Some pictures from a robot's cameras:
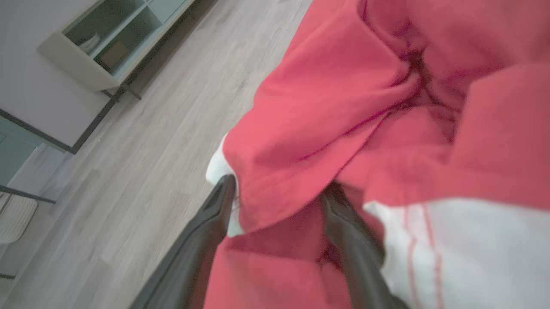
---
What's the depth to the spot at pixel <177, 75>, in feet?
The depth is 4.3 feet.
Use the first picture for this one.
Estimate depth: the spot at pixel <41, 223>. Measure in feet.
Roughly 3.5 feet from the viewpoint.
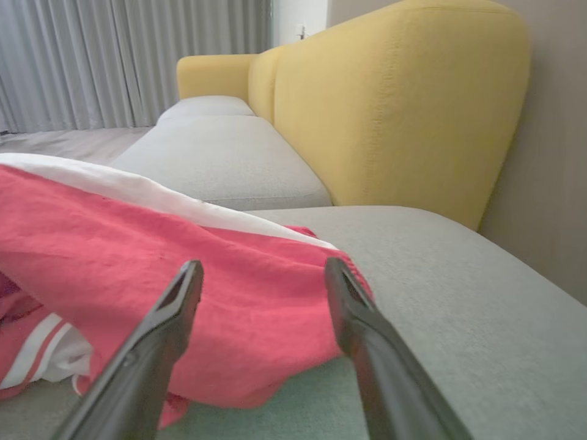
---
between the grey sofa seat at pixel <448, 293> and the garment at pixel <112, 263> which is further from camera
It's the grey sofa seat.
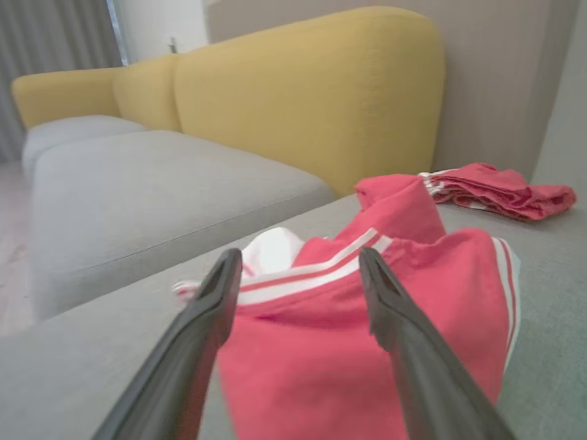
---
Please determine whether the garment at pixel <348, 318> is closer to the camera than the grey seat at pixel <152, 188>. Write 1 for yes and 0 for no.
1
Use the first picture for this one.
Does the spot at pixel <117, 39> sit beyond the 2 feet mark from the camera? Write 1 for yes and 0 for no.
1
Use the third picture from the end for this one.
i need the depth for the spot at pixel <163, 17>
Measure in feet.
Estimated at 4.6 feet.
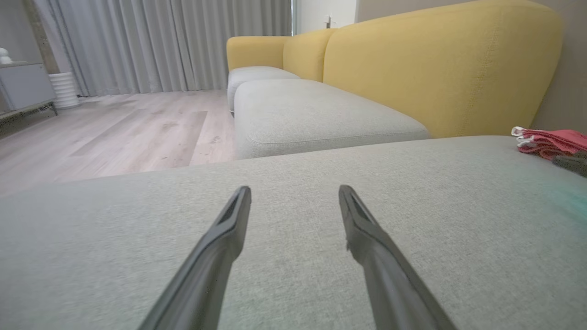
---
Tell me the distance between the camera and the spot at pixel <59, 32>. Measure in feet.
I'd say 8.3 feet.
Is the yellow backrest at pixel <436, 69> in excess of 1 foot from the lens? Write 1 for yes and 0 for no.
1
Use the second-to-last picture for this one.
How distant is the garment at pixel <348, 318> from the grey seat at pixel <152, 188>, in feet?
Estimated: 1.7 feet.
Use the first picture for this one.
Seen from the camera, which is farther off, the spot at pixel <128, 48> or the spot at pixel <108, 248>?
It's the spot at pixel <128, 48>.
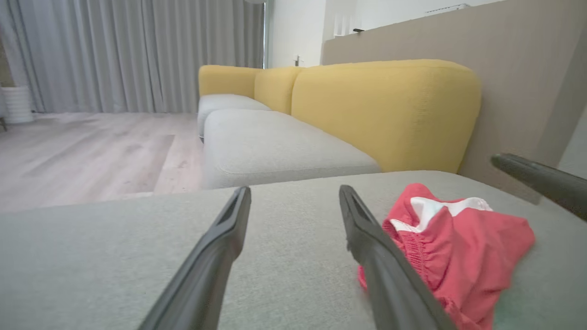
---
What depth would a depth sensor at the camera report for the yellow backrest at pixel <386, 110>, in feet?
Approximately 2.7 feet.
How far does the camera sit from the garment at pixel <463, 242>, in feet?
I'd say 0.8 feet.
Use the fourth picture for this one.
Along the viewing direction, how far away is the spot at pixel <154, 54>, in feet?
Maybe 9.6 feet.
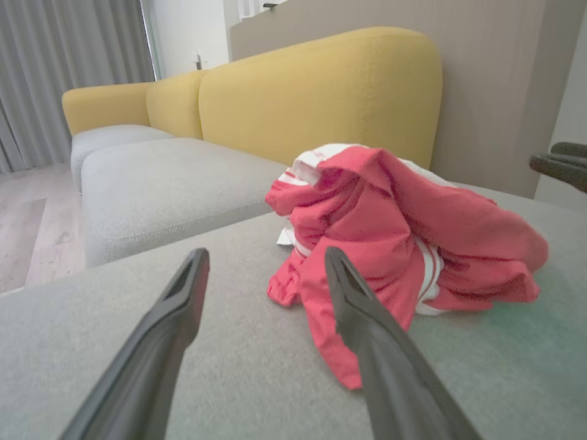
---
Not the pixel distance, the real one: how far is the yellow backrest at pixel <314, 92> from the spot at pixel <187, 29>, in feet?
Roughly 6.2 feet in a straight line.
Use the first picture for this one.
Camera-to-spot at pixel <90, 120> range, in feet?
The depth is 4.7 feet.
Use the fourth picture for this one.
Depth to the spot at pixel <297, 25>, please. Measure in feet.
The depth is 9.5 feet.
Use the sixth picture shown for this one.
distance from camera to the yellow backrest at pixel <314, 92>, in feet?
Approximately 2.7 feet.
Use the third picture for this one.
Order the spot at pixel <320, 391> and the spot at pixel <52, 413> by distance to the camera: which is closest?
The spot at pixel <320, 391> is closer to the camera.
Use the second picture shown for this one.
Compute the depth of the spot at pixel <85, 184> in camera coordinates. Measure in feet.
Approximately 0.6 feet.
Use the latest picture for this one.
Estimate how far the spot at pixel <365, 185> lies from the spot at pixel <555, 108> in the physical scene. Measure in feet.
Estimated: 3.0 feet.
